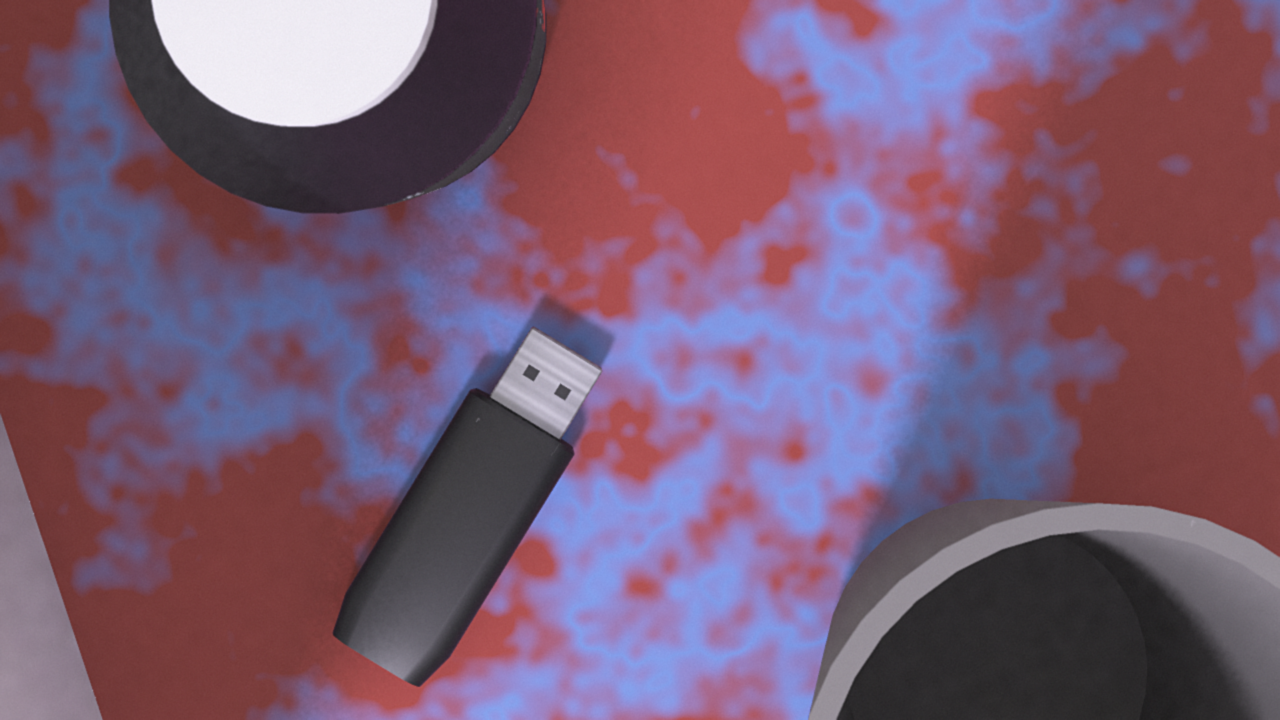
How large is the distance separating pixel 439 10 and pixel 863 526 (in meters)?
0.146

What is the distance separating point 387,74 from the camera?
14.68 inches

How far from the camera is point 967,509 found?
1.547 feet

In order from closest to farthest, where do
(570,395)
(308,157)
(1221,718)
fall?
(308,157) → (1221,718) → (570,395)

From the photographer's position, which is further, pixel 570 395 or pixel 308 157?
pixel 570 395

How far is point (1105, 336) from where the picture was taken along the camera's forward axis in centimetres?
50.9

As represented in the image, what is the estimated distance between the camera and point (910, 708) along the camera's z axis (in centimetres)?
50.8

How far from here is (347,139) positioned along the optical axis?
0.396 meters

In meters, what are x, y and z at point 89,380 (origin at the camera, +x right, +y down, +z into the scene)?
(-0.080, 0.003, 0.508)

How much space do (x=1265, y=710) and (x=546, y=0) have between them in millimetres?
147

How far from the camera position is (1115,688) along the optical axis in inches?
20.02

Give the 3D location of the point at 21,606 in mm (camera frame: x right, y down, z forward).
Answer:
(-85, 34, 480)

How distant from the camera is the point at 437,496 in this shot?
0.500m

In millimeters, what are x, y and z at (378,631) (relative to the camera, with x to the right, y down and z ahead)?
(-38, 39, 502)

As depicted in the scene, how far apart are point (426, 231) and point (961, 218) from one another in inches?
3.07

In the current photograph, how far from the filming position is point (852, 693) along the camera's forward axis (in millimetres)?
508

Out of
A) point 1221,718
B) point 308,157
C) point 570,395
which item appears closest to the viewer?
point 308,157

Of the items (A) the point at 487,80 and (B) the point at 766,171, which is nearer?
(A) the point at 487,80

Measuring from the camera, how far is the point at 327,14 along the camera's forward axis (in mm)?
372

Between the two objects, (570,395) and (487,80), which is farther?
(570,395)

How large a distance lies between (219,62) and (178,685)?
161 mm

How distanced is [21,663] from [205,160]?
9.3cm

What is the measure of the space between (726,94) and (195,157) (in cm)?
11.7
